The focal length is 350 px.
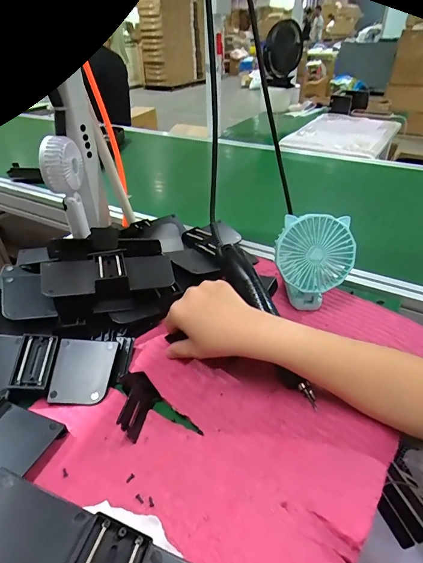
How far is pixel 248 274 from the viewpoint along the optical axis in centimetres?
44.1

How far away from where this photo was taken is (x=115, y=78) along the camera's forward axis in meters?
1.829

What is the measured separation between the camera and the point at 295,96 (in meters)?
1.635

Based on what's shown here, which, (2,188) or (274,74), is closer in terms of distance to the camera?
(2,188)

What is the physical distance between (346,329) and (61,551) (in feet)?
1.246

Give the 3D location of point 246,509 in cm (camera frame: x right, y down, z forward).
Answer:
(2.9, 18.9, 29.0)

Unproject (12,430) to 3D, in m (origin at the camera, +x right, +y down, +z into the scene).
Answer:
(-0.182, 0.137, 0.322)

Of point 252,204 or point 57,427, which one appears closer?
point 57,427

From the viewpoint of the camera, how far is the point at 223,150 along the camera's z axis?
133.0cm

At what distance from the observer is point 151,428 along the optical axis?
1.152 feet

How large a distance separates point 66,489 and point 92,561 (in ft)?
0.397

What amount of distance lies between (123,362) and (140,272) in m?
0.116

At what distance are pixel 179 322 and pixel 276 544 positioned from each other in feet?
0.677

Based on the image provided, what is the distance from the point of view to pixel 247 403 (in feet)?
1.221

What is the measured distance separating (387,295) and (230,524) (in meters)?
0.394

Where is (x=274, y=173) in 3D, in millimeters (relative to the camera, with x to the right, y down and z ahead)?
(212, -364, 1184)

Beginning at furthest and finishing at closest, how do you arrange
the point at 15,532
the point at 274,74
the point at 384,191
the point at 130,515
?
the point at 274,74 > the point at 384,191 > the point at 130,515 > the point at 15,532

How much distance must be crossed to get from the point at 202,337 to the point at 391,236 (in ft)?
3.508

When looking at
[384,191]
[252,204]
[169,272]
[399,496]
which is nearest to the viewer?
[169,272]

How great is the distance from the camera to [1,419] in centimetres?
32.7

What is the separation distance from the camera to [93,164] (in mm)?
642

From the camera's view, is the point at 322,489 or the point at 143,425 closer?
the point at 322,489

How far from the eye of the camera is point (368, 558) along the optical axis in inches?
31.20
